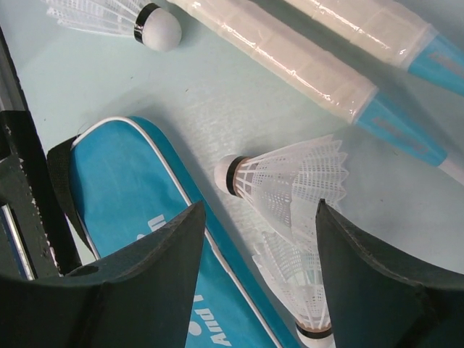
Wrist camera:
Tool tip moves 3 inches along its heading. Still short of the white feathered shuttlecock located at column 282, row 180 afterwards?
no
